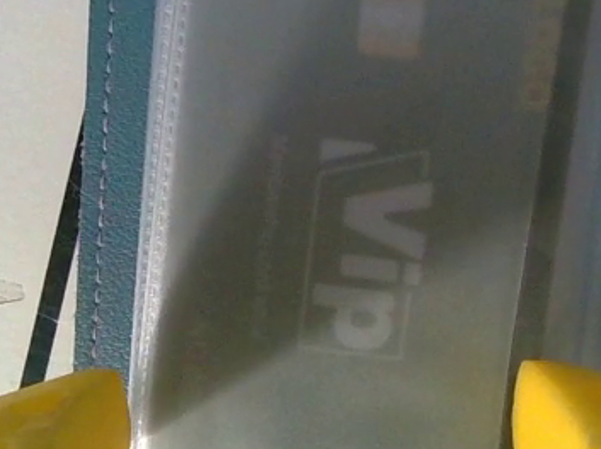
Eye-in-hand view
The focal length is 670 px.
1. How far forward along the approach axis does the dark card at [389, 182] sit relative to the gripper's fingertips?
0.4 in
